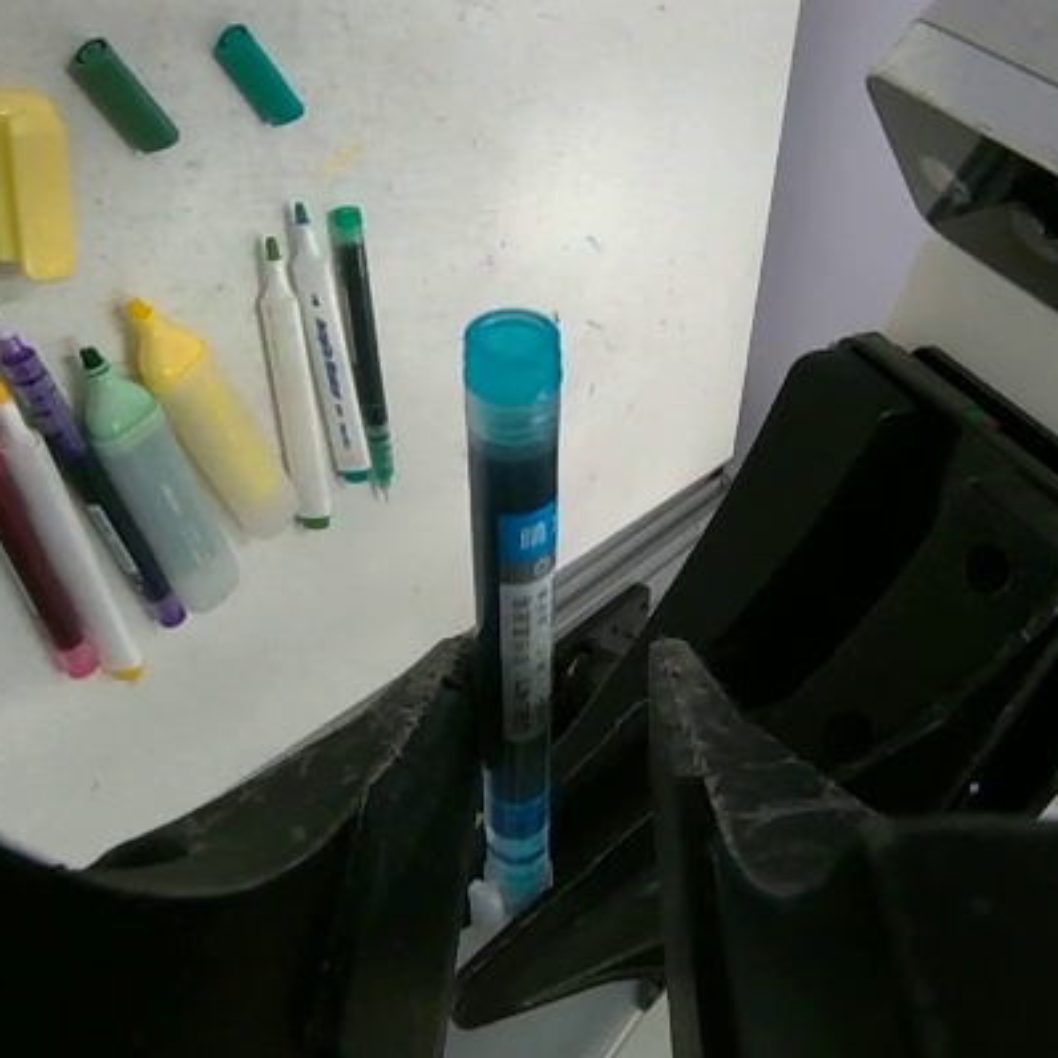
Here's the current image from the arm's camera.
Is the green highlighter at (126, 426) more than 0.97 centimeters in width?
yes
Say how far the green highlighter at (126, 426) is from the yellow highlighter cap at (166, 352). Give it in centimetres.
2.6 centimeters
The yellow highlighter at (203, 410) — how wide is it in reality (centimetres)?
2.4 centimeters
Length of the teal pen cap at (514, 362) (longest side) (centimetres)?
1.4 centimeters
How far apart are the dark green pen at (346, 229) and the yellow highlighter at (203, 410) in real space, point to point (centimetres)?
9.0 centimeters
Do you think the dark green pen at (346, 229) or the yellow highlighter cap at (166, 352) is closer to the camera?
the yellow highlighter cap
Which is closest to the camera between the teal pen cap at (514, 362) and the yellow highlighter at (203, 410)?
the teal pen cap
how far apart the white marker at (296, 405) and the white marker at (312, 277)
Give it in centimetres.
4.5 centimeters
